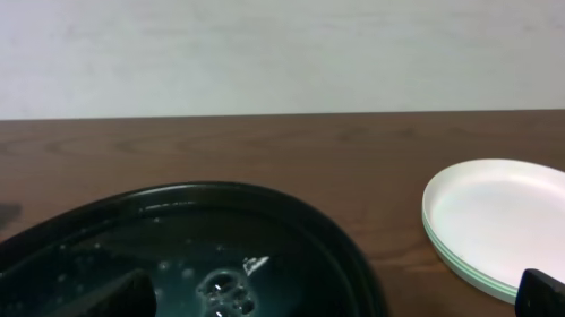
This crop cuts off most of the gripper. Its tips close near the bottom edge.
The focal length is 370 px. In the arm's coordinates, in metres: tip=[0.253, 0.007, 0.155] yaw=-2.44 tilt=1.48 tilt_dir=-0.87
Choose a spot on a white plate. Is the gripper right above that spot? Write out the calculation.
White plate: at (518, 217)
Going straight down, the gripper lands: below the picture
Error right in the picture ≈ 0.177 m
Error up in the picture ≈ 0.227 m
Picture right, in the arm's axes = (cos(yaw), sin(yaw)) = (cos(-2.44), sin(-2.44)) = (-0.764, -0.645)
Picture up, in the arm's axes = (-sin(yaw), cos(yaw)) = (0.645, -0.764)
Move = error right × picture right + error up × picture up = 0.177 × (-0.764, -0.645) + 0.227 × (0.645, -0.764) = (0.011, -0.288) m
Target = tip + move = (0.253, 0.007) + (0.011, -0.288) = (0.264, -0.281) m
Length of the move = √(0.011² + (-0.288)²) = 0.288 m
Lined up (within 0.02 m)? 0.288 ≥ 0.02, so no
